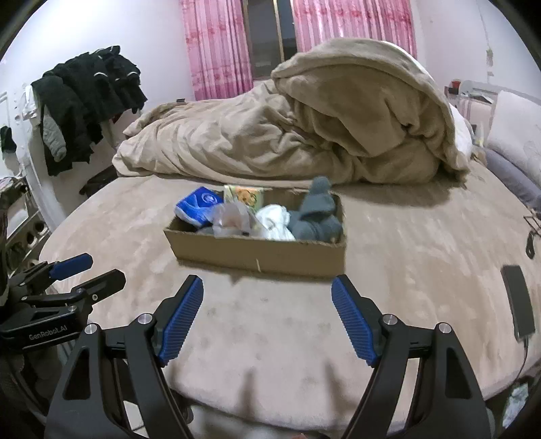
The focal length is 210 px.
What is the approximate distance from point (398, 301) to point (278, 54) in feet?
10.093

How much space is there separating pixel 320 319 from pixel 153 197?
1.729 ft

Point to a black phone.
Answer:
[519,304]

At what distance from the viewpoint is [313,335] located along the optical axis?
210 millimetres

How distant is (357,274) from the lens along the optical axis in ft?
0.882

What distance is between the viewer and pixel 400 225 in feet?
1.123

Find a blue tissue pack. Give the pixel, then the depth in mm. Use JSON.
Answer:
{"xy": [198, 204], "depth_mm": 324}

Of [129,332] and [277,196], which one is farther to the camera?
[277,196]

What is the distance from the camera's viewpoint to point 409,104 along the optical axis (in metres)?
0.286

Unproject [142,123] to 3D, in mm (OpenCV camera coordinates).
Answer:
(-551, -433, 725)

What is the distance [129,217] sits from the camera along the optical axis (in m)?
0.449

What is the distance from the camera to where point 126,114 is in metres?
1.420

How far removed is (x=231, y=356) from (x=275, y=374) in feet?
0.181

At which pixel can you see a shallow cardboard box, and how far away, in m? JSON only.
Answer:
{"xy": [256, 258], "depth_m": 0.272}

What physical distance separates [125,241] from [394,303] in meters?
0.495

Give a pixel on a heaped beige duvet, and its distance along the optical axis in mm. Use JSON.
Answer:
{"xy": [304, 134], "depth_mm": 473}

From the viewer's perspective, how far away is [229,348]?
209 mm

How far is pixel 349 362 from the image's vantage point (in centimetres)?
17.5

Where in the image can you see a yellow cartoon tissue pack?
(244, 196)

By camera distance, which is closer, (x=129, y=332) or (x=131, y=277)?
(x=129, y=332)

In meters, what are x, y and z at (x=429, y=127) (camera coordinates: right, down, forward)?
(0.375, -0.217, 0.338)

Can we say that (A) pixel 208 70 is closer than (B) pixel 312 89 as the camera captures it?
No

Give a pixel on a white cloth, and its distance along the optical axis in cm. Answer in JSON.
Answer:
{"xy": [276, 222], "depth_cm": 29.5}
